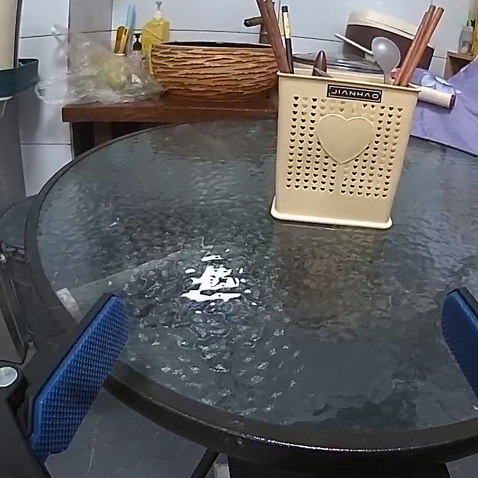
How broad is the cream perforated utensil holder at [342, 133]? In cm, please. 12.9 centimeters
